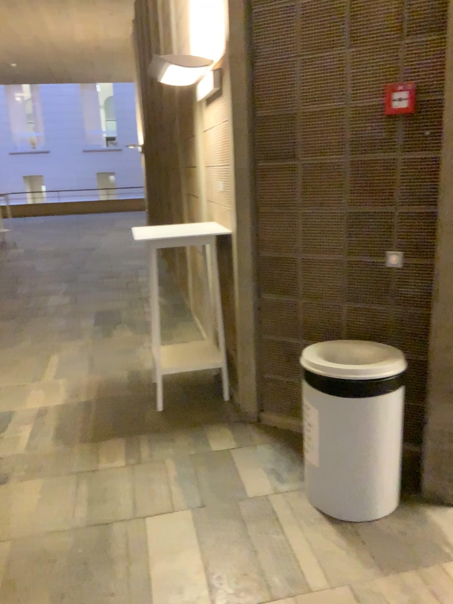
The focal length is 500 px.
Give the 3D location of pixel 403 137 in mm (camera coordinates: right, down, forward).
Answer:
(838, -747, 2377)

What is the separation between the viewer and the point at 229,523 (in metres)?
2.28

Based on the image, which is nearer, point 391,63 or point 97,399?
point 391,63

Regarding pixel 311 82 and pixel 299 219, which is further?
pixel 299 219

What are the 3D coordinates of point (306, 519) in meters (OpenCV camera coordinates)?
(0.37, 1.01, 2.29)

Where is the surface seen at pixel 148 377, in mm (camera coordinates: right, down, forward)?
(-593, 634, 3895)

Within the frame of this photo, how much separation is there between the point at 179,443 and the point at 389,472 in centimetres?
122

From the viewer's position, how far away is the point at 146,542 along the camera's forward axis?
2.19m

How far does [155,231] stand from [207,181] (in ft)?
2.04

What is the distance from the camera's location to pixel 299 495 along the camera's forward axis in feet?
8.03

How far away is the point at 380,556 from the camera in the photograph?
6.76ft

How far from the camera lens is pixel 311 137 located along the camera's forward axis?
260cm

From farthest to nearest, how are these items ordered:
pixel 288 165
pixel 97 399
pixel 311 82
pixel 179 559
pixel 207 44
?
1. pixel 97 399
2. pixel 207 44
3. pixel 288 165
4. pixel 311 82
5. pixel 179 559

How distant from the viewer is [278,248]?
2.84 meters

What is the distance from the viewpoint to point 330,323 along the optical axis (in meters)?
2.81

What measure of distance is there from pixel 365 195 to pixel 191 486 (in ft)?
5.61

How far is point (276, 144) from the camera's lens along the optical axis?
270cm

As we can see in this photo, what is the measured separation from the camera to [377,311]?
264 centimetres

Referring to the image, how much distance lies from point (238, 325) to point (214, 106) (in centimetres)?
138

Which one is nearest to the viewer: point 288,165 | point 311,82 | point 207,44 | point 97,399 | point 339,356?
point 339,356

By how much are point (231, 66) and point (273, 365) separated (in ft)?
5.61

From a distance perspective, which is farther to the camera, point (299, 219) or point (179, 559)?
point (299, 219)

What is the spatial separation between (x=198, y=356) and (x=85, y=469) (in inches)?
49.3
